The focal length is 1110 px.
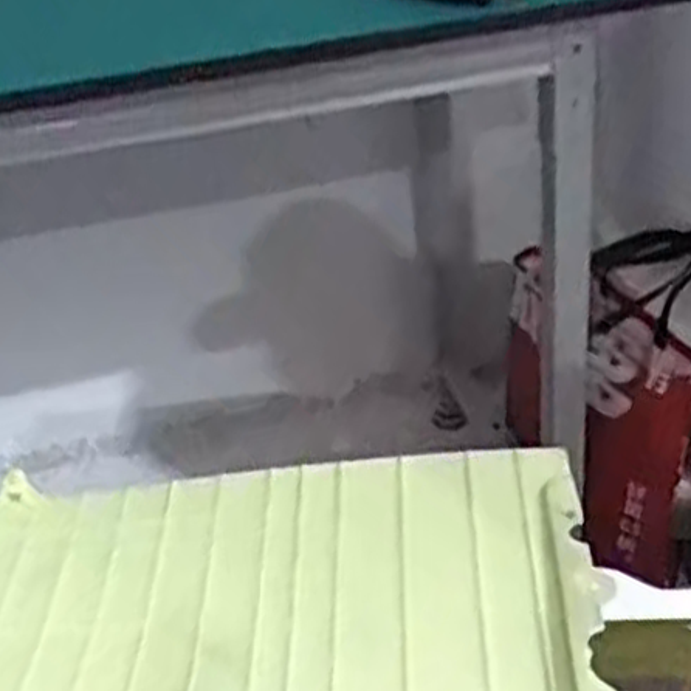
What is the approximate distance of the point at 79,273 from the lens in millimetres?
1740

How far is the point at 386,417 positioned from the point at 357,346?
0.415 feet

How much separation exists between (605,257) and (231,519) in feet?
3.193

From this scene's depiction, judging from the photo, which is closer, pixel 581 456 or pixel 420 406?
pixel 581 456

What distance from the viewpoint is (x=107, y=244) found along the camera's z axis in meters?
1.720

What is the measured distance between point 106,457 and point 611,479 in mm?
815

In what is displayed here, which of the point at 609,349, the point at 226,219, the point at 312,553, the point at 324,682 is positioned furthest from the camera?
the point at 226,219

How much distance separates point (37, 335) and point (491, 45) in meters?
1.007

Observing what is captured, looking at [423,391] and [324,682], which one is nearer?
[324,682]

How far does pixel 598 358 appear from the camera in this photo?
4.127 feet

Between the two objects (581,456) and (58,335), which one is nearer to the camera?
(581,456)

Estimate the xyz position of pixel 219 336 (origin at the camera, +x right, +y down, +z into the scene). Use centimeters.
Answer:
(-20.5, -1.3, 181.9)

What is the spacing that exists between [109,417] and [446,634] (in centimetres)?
133.1

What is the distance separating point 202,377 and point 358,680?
141.5 centimetres

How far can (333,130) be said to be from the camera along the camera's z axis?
156.6 cm

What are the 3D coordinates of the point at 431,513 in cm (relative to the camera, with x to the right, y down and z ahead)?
(4.2, 8.1, 53.2)

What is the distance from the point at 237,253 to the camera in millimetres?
1731

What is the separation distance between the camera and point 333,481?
566mm

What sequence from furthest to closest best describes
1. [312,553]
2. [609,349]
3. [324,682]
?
[609,349], [312,553], [324,682]

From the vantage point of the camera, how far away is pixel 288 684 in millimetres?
468

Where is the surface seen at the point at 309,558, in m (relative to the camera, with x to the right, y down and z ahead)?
(-0.017, 0.101, 0.524)

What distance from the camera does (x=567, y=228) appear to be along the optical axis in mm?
1193

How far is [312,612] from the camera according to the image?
500 millimetres
